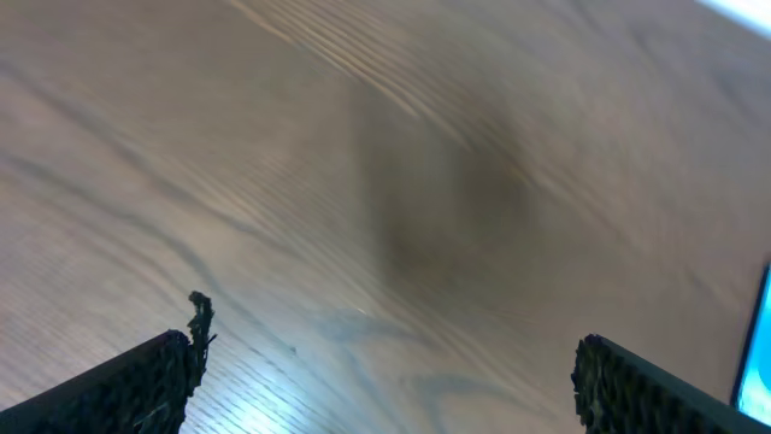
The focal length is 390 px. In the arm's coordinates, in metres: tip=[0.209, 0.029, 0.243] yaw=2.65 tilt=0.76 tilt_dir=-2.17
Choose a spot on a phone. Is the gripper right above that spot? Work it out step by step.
Phone: pixel (751, 397)
Going straight down, the gripper lands at: (355, 341)
Error right in the picture: about 0.357 m
Error up in the picture: about -0.045 m
Picture right, in the arm's axes = (cos(yaw), sin(yaw)) = (cos(2.65), sin(2.65)) = (-0.882, 0.472)
Picture up, in the arm's axes = (-sin(yaw), cos(yaw)) = (-0.472, -0.882)
Move = error right * picture right + error up * picture up = 0.357 * (-0.882, 0.472) + (-0.045) * (-0.472, -0.882) = (-0.294, 0.208) m
Goal = tip + move = (0.209, 0.029) + (-0.294, 0.208) = (-0.085, 0.237) m
Distance to move = sqrt((-0.294)^2 + 0.208^2) = 0.360 m
Lined up (within 0.02 m)? 0.360 >= 0.02, so no
